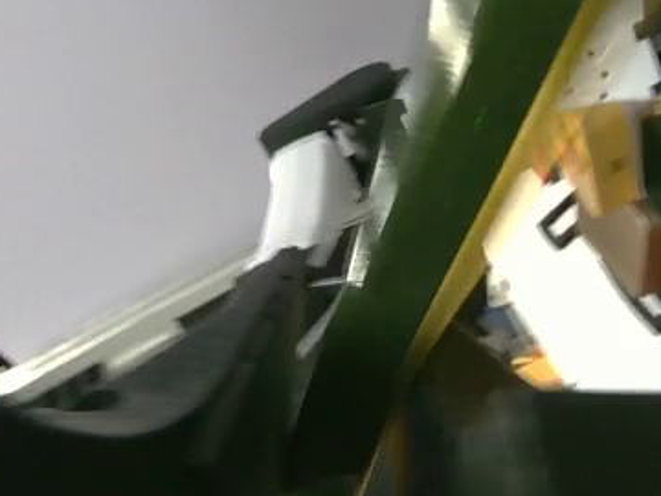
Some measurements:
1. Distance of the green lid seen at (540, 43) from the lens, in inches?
Roughly 2.8 inches
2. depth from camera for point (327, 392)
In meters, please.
Roughly 0.101 meters
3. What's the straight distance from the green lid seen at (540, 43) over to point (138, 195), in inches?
Roughly 31.3 inches
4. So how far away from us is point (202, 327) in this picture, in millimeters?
Roughly 101 millimeters
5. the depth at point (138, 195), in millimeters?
Roughly 830 millimeters
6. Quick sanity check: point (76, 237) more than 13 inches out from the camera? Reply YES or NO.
YES
